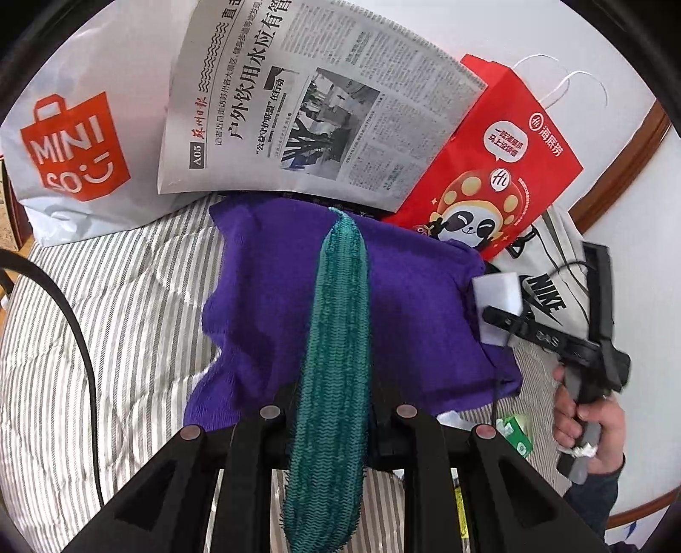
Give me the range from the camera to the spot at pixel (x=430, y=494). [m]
~0.045 meters

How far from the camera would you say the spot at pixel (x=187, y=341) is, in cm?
~17.8 centimeters

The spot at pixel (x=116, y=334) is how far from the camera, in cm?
~15.2 centimeters

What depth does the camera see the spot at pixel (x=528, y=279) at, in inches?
~14.3 inches

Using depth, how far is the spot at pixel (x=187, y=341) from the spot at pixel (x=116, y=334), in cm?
~6.4 centimeters

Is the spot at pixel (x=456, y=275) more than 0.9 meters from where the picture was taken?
no

